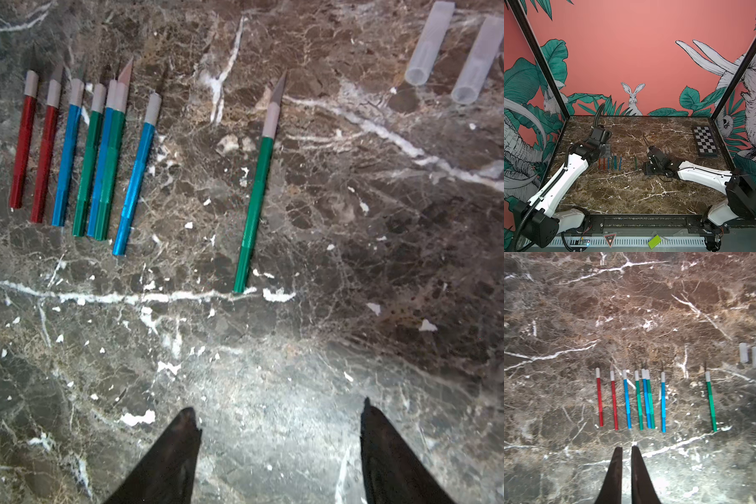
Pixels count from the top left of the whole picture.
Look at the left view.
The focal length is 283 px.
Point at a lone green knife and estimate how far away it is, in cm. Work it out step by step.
Position in the image: (257, 191)
Opposite edges: (239, 293), (279, 79)
Size in pixels = sqrt((279 - 239)^2 + (293 - 79)^2) = 218 px
True size ≈ 13.4 cm
Depth = focal length * true size / size in pixels = 283 * 13.4 / 218 = 17.4 cm
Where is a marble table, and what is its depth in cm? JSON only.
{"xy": [444, 306], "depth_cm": 15.1}
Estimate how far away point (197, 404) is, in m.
0.192
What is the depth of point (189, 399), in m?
0.194
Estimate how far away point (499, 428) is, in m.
0.141
